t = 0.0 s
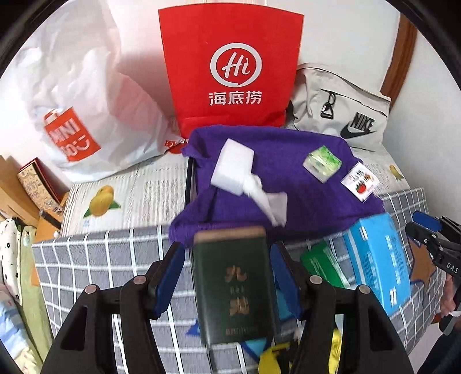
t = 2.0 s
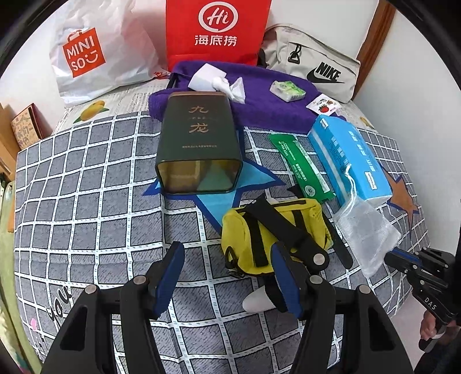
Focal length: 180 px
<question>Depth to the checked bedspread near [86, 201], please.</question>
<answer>17.0cm</answer>
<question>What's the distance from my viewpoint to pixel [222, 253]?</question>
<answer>16.9cm</answer>
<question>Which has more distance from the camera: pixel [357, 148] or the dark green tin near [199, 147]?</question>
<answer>pixel [357, 148]</answer>
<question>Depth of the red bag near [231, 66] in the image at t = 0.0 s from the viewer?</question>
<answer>22.6cm</answer>
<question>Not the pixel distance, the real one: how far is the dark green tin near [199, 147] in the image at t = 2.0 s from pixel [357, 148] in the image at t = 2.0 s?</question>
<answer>22.5cm</answer>
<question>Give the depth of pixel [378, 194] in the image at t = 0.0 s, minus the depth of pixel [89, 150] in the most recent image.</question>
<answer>9.0cm</answer>
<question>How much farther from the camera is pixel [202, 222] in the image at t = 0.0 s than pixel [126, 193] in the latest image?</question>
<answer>4.0cm</answer>
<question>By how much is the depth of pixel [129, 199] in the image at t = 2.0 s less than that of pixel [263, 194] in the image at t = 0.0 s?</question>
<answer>3.7cm</answer>
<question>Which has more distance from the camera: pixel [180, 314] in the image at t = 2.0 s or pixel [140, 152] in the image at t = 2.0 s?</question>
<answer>pixel [140, 152] in the image at t = 2.0 s</answer>
